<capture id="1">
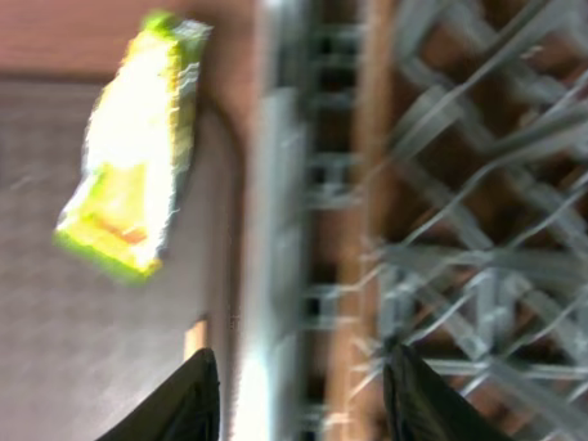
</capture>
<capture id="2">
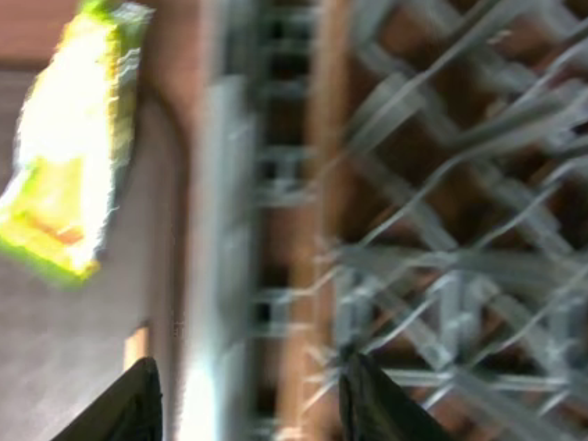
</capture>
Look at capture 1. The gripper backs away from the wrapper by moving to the right.
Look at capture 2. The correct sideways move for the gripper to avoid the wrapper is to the right.
